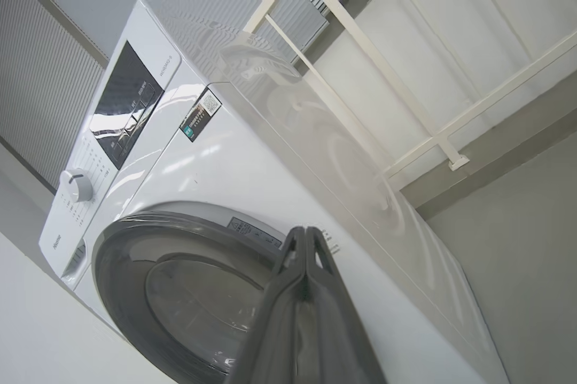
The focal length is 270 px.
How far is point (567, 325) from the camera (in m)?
0.455
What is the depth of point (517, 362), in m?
0.469
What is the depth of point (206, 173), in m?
0.341
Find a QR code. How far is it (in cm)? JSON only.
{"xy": [210, 103], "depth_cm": 30.7}
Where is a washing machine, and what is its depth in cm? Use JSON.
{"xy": [255, 176], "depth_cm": 32.4}
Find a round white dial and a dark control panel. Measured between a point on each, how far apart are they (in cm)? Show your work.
Round white dial: at (76, 184), depth ≈ 41.0 cm
Dark control panel: at (124, 107), depth ≈ 35.3 cm
Gap in the image plane ≈ 15.4 cm
Depth gap = 41.0 − 35.3 = 5.7 cm
Straight-line distance = √(gap in the image plane² + depth gap²) = √(15.4² + 5.7²) = 16.4 cm
